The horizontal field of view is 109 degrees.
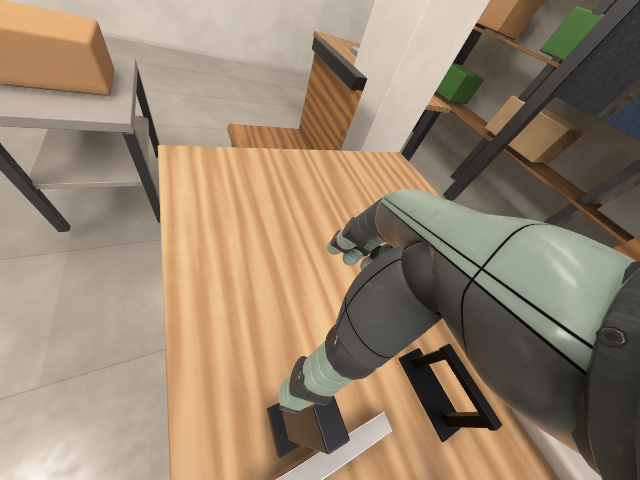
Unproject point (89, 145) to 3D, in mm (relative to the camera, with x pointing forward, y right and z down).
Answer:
(1114, -1131, -464)

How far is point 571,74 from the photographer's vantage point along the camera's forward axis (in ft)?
5.062

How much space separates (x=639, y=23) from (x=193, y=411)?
2668mm

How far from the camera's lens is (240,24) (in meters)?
2.891

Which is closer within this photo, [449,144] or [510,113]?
[510,113]

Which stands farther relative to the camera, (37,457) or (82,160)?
(82,160)

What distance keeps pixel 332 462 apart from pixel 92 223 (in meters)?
1.585

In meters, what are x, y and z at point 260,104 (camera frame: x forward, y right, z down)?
(2.582, -0.677, -1.541)

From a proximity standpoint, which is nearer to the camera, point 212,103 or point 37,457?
point 37,457

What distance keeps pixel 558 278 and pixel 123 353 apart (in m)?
1.308

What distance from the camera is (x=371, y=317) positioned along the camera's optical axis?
0.093 m

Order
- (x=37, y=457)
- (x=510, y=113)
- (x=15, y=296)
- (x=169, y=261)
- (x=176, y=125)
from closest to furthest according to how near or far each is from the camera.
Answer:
(x=169, y=261) < (x=37, y=457) < (x=15, y=296) < (x=176, y=125) < (x=510, y=113)

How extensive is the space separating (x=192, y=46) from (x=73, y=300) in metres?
3.360

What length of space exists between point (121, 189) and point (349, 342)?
1826 millimetres

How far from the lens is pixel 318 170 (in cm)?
79.1

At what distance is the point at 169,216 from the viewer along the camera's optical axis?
1.698 ft

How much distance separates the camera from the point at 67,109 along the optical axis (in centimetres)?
81.3

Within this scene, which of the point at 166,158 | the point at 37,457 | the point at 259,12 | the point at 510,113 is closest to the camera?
the point at 166,158

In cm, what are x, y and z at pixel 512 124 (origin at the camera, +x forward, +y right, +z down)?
(184.8, 156.6, -94.0)

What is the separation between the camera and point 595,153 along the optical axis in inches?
84.92

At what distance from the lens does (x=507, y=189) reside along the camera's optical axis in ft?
9.235

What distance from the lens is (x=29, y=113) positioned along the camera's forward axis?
75.3 centimetres

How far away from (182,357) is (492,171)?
3702 mm
